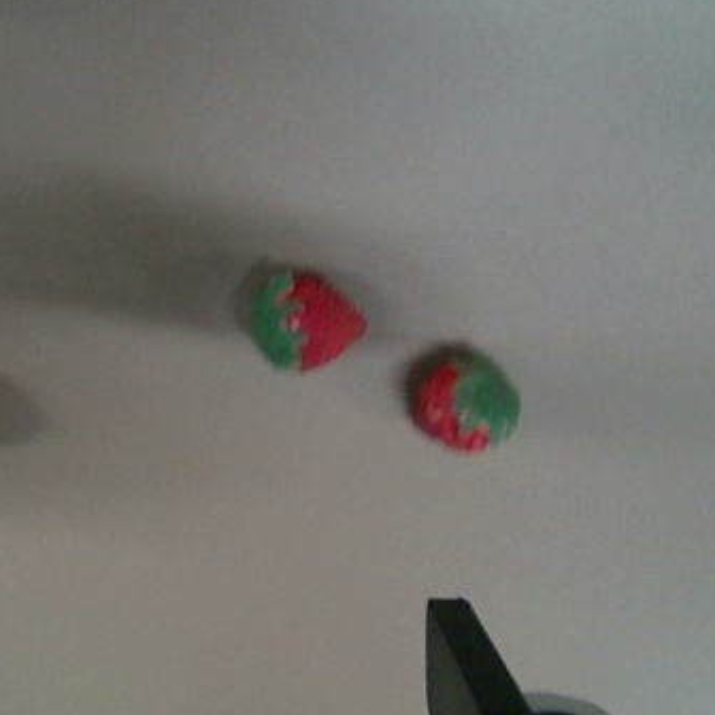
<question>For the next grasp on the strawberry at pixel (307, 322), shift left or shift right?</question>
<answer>right</answer>
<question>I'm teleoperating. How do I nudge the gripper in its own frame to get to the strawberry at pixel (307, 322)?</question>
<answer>right: 3.3 centimetres, then up: 4.6 centimetres, then forward: 9.7 centimetres</answer>
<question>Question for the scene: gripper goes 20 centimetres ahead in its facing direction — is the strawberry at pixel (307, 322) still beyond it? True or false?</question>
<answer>false</answer>
